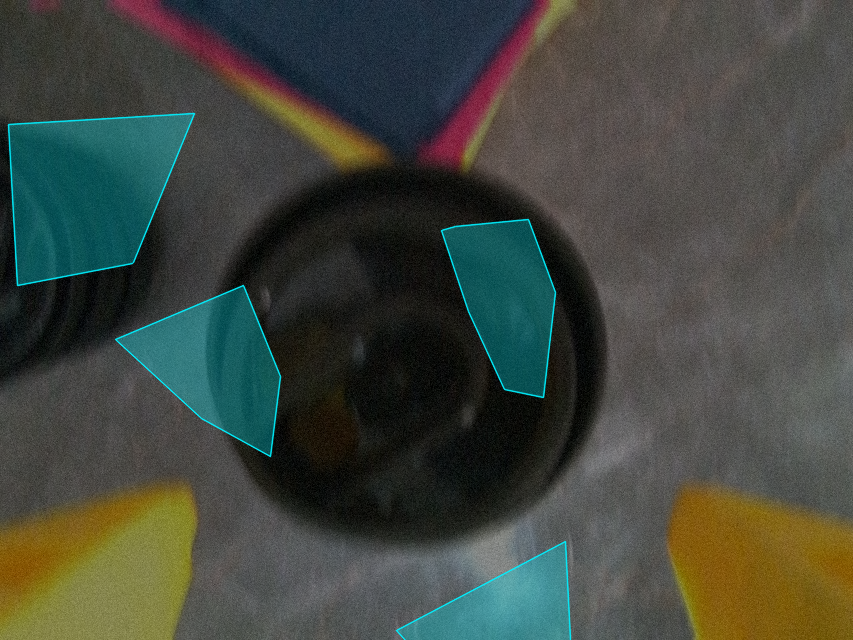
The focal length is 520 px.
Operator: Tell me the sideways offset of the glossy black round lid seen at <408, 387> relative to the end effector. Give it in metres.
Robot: From here, 0.005 m left.
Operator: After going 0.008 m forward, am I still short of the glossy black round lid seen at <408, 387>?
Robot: Yep.
